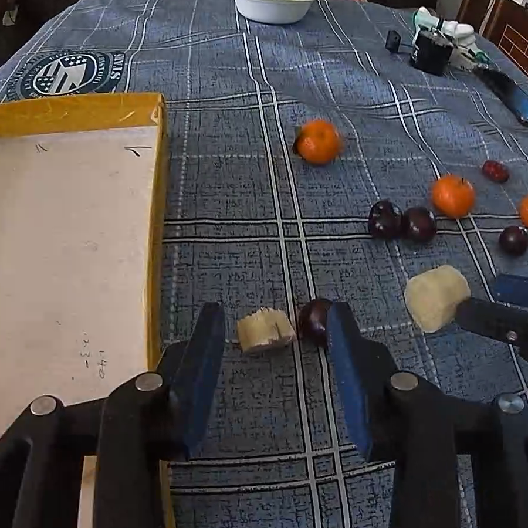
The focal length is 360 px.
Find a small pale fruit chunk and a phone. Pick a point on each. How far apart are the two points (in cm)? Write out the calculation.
Small pale fruit chunk: at (264, 332), depth ≈ 17.7 cm
Phone: at (522, 102), depth ≈ 44.0 cm
Difference in the image plane ≈ 45.0 cm
Depth difference = 44.0 - 17.7 = 26.3 cm
Total distance = √(difference in the image plane² + depth difference²) = √(45.0² + 26.3²) = 52.1 cm
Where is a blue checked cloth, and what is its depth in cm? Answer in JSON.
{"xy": [220, 70], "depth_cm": 37.3}
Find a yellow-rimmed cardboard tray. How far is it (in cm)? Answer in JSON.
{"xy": [155, 199], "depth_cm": 20.7}
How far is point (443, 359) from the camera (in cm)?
19.8
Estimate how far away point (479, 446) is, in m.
0.060
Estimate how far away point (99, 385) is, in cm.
16.3
